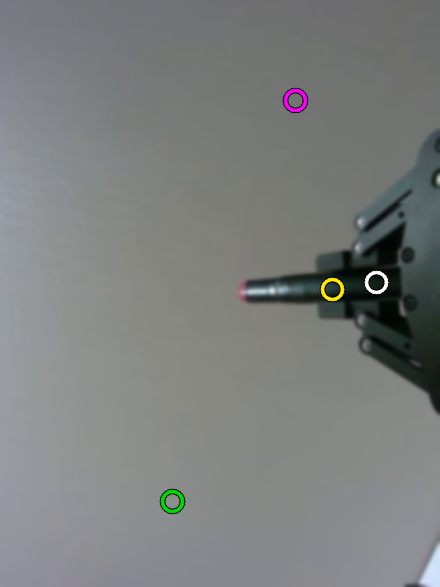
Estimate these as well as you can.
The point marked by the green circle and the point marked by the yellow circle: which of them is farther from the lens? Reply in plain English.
In terms of distance to the camera, between the point marked by the green circle and the point marked by the yellow circle the larger belongs to the point marked by the green circle.
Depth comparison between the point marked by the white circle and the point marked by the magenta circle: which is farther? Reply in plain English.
Of the point marked by the white circle and the point marked by the magenta circle, the more distant from the viewpoint is the point marked by the magenta circle.
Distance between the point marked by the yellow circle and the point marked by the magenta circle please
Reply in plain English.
The distance separating the point marked by the yellow circle and the point marked by the magenta circle is roughly 17.5 centimetres.
